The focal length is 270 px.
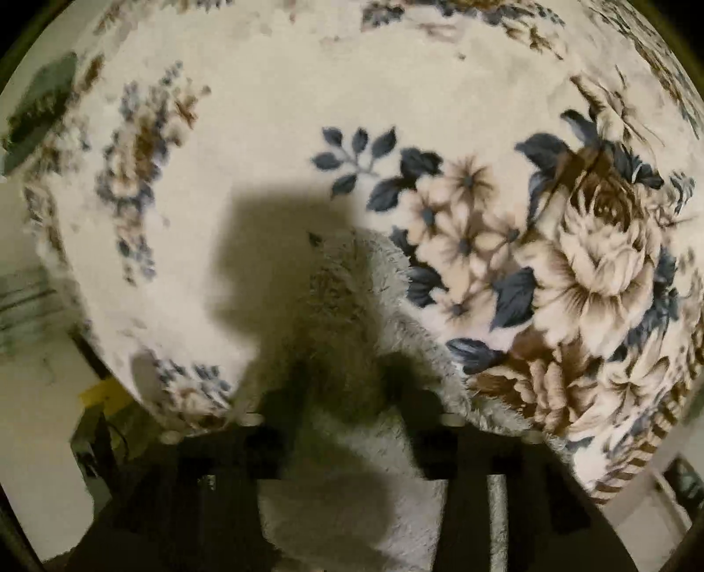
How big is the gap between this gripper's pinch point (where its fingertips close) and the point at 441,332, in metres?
0.059

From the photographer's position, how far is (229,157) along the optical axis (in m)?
0.155

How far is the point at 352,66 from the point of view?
5.02 inches

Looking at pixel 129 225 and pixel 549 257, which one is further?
pixel 129 225

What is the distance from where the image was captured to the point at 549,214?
0.397ft

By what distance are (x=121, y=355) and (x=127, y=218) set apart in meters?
0.162

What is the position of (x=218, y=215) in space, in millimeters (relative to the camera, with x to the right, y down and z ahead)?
(-90, -57, 165)

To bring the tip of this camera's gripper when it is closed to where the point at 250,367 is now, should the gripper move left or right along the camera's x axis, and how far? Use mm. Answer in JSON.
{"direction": "left", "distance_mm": 73}

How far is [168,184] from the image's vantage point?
0.170m

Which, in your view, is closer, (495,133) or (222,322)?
(495,133)

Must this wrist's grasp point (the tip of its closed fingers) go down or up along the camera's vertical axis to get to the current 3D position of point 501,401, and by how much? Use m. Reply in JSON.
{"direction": "down", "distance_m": 0.033}

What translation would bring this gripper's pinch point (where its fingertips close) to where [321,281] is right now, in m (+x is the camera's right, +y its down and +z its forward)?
(-0.017, -0.046, 0.023)

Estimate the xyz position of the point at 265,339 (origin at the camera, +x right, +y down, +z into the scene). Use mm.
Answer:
(-56, 28, 174)

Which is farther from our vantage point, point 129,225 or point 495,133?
point 129,225

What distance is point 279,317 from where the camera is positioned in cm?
16.9

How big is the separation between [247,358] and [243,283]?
0.178 feet

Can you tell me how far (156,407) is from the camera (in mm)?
232

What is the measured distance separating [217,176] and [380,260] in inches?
5.04

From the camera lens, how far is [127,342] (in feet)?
0.719

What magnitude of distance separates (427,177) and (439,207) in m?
0.018

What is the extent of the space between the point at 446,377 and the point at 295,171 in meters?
0.152

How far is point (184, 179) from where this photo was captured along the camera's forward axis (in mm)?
165

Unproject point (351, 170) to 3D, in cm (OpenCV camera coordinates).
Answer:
(0.1, -7.3, 14.2)

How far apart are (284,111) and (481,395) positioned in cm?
22.7

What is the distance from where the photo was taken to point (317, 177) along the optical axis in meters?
0.147
